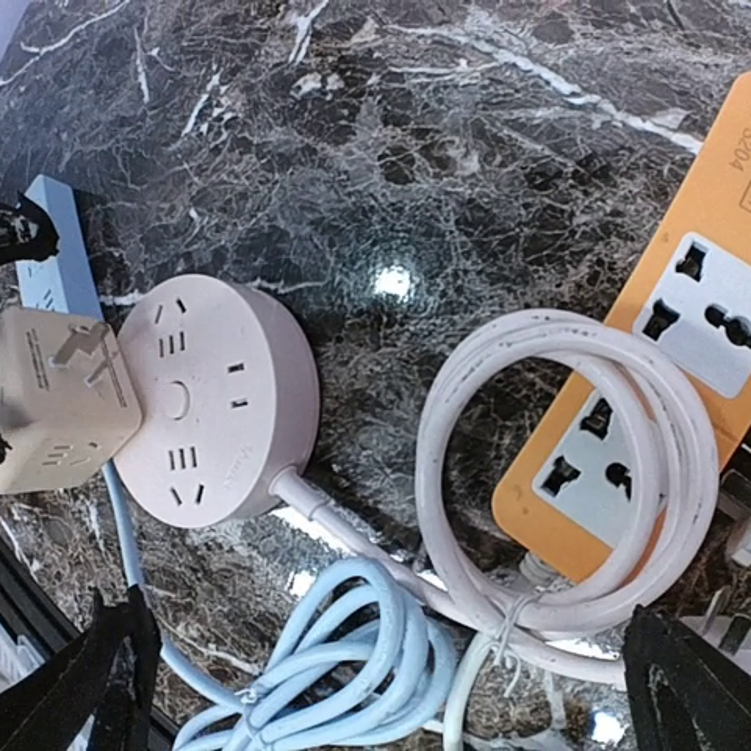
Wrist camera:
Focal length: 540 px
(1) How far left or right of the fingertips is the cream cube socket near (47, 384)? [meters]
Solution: I'd say 0.134 meters left.
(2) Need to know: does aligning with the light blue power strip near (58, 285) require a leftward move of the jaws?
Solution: Yes
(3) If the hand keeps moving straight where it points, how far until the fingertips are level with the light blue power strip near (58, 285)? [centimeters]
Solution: 17.7 centimeters from the fingertips.
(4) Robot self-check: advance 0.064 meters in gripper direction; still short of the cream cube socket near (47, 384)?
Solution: Yes
